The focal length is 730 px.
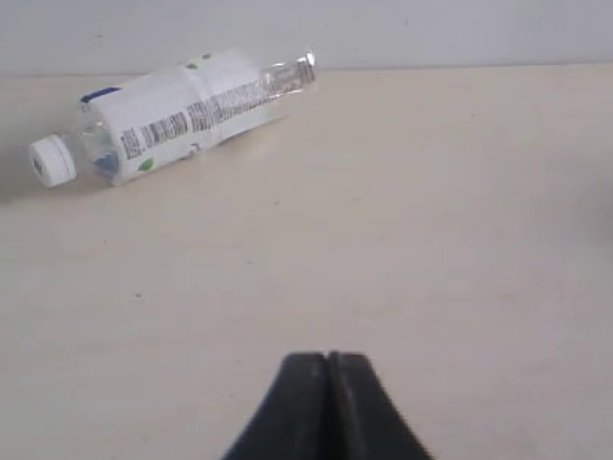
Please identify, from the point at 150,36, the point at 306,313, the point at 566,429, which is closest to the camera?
the point at 566,429

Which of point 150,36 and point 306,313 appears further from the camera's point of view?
point 150,36

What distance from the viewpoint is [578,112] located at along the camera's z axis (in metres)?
0.62

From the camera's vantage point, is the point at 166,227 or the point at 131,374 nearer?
the point at 131,374

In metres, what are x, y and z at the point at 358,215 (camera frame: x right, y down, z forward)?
(0.036, -0.010, 0.497)

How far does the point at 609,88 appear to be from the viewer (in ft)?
2.14

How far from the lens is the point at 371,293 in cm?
44.5

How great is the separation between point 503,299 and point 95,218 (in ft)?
0.87

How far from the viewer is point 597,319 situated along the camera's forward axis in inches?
17.37

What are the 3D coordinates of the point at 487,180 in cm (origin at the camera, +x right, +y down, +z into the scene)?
(13.4, -3.7, 53.7)

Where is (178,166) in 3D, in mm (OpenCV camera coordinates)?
(-91, -45, 523)

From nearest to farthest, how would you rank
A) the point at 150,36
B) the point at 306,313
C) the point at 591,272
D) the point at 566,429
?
the point at 566,429 → the point at 306,313 → the point at 591,272 → the point at 150,36

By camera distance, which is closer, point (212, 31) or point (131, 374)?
point (131, 374)

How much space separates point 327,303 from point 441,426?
99 mm

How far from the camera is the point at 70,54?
0.59 m

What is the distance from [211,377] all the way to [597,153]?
361 millimetres

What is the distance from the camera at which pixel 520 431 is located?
38.0 centimetres

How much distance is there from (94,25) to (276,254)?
0.26m

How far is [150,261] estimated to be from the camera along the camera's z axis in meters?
0.45

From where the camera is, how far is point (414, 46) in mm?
640

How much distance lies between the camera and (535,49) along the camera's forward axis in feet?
2.18

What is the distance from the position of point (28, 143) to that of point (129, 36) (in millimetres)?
124

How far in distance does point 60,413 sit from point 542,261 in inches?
11.97
